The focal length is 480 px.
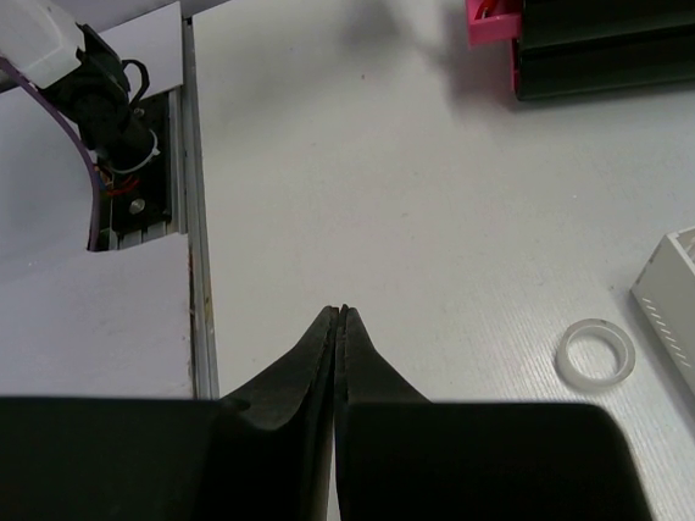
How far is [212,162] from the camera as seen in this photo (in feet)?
1.840

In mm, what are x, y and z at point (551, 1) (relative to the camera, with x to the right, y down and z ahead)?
(163, -206, 374)

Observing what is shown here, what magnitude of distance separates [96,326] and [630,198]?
0.523 meters

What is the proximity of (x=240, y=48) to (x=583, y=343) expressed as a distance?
0.559 m

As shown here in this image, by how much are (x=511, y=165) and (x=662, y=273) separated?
0.178 m

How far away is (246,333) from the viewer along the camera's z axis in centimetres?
44.6

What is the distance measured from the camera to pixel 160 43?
2.276 feet

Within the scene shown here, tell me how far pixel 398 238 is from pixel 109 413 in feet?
1.381

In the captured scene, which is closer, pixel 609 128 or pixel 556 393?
pixel 556 393

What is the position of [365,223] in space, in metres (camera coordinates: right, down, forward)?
(0.018, -0.035, 0.465)

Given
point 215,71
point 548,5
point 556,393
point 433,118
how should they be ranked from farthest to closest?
point 215,71 > point 433,118 > point 548,5 > point 556,393

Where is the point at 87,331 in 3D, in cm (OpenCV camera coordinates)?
(-26.6, 7.2, 49.2)

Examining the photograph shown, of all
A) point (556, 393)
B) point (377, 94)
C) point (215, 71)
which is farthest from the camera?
point (215, 71)

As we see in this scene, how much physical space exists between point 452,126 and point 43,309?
0.479 m

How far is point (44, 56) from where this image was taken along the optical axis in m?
0.431

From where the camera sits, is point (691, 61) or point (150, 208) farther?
point (150, 208)

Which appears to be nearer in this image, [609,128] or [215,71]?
[609,128]

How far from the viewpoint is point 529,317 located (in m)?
0.382

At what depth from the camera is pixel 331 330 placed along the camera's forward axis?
122mm

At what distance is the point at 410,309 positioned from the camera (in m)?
0.413

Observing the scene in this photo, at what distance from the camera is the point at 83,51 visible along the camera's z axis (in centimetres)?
45.2

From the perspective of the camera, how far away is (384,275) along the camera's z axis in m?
0.434

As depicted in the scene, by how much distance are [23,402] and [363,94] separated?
551 mm
